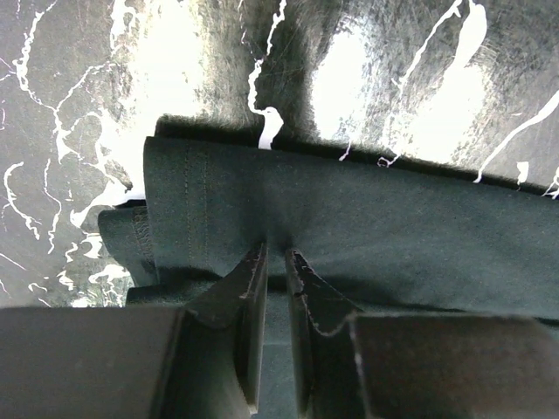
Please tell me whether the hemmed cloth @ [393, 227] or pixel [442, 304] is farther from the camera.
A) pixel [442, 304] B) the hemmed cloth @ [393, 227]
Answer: A
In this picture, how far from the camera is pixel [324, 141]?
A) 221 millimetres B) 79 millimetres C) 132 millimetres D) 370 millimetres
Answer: C
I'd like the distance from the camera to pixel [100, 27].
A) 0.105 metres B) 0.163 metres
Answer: A
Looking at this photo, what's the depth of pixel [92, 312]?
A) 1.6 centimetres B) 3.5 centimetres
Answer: B
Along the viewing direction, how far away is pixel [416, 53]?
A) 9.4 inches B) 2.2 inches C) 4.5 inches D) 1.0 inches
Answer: C
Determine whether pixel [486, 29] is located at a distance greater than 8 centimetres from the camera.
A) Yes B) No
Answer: A
